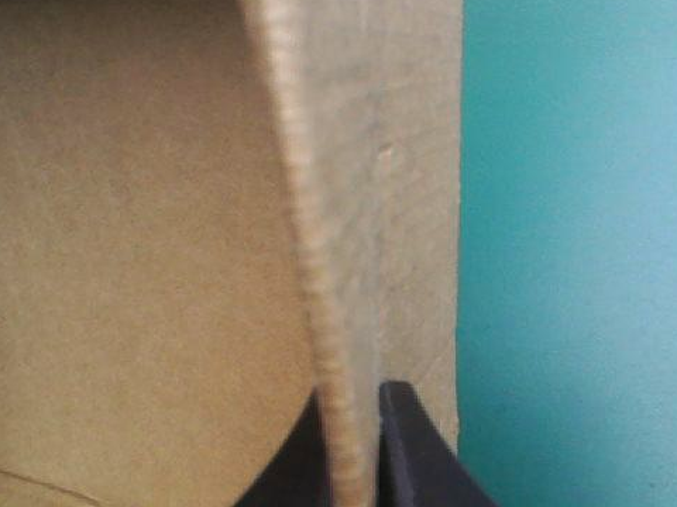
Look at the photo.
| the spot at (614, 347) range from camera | 365 millimeters |
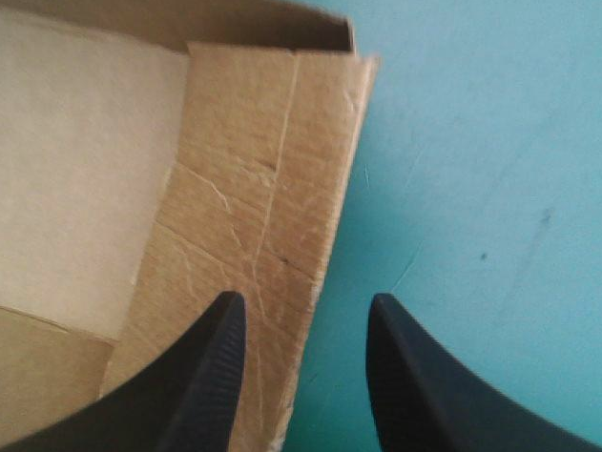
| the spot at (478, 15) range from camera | 241 millimeters |
